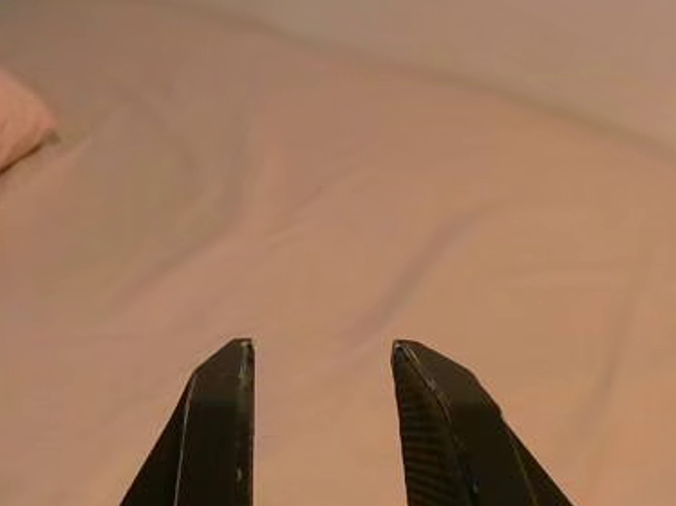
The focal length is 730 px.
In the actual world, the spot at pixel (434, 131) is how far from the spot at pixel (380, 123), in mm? 58
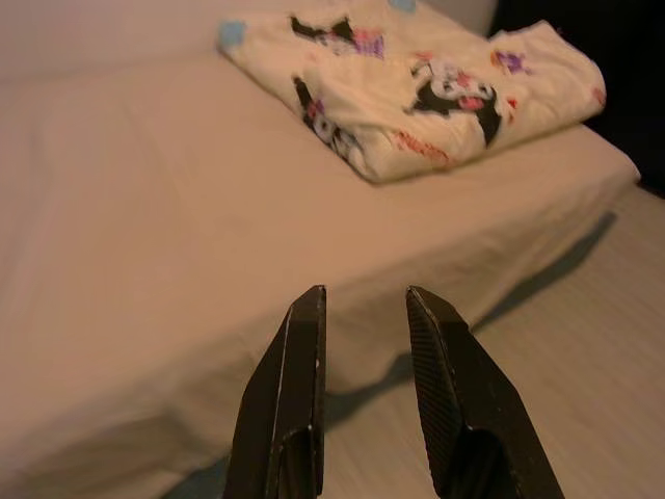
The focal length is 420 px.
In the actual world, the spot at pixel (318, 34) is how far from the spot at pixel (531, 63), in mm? 531
